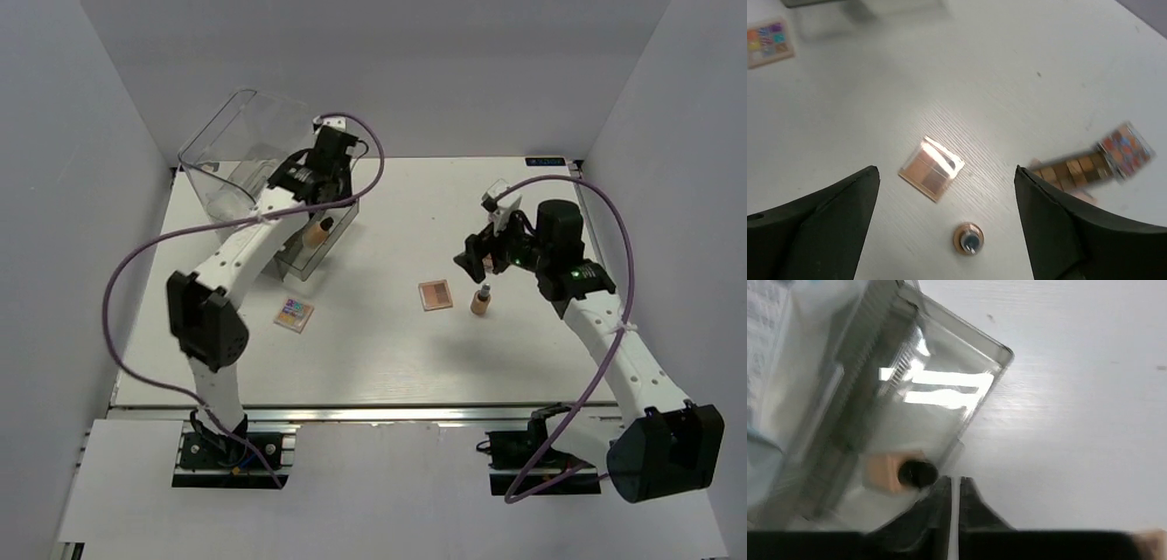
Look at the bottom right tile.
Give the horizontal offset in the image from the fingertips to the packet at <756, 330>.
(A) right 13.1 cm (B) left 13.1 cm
B
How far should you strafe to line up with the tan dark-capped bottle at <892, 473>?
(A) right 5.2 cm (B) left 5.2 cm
B
